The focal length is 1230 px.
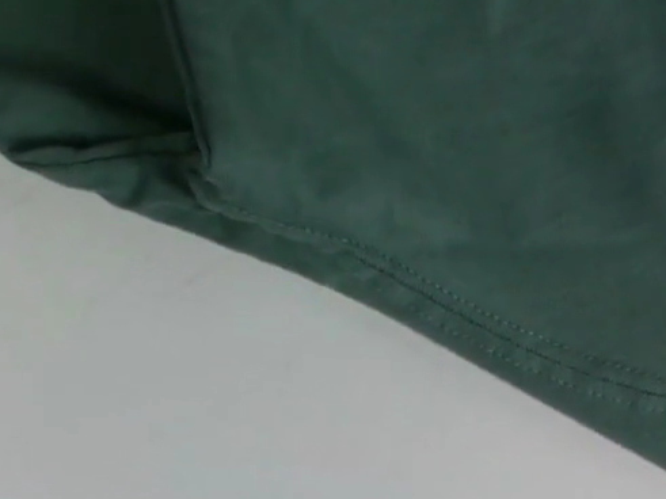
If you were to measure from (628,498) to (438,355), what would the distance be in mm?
53

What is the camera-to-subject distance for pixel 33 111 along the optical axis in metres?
0.262

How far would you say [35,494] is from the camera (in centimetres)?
26.7

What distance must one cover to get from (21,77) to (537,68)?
0.360ft

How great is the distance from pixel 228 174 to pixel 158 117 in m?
0.029

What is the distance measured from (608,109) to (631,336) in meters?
0.049

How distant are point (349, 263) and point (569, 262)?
4.8cm

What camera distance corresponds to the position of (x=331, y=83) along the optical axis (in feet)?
0.864

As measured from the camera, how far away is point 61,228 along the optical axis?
0.875 ft

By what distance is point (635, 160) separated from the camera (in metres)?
0.270

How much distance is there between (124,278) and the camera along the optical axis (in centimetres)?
26.7

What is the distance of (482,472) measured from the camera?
0.271m

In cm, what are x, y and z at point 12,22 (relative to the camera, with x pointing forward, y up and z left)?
(26.3, 4.8, 6.7)

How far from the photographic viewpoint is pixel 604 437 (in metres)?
0.273

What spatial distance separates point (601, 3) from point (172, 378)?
0.122m

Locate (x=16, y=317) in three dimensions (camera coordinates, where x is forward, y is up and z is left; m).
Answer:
(0.266, -0.015, 0.069)

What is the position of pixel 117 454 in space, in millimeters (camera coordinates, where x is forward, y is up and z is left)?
(268, -45, 48)

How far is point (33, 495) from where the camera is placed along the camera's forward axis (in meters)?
0.267
